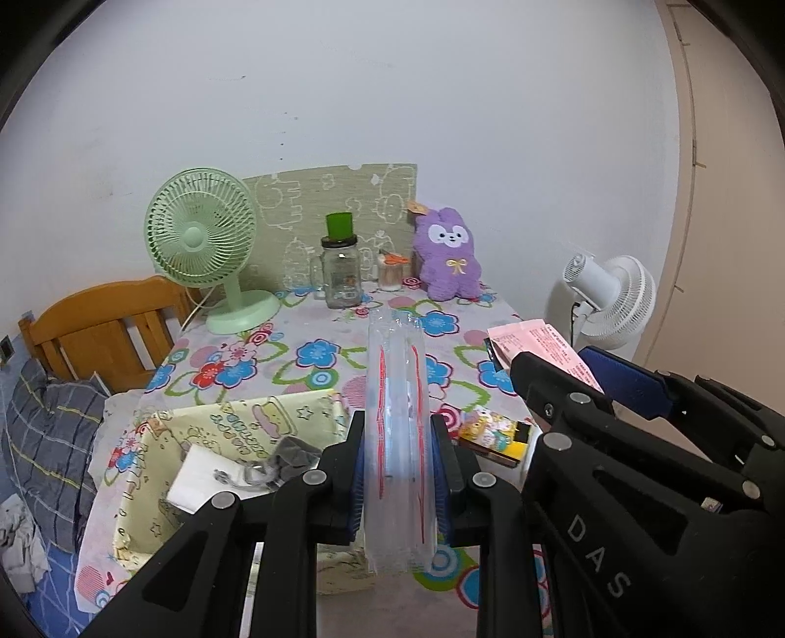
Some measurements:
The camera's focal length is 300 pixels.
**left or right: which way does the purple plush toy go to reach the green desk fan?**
left

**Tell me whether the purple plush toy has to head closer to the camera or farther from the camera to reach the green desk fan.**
closer

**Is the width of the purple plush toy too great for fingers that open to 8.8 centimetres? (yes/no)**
yes

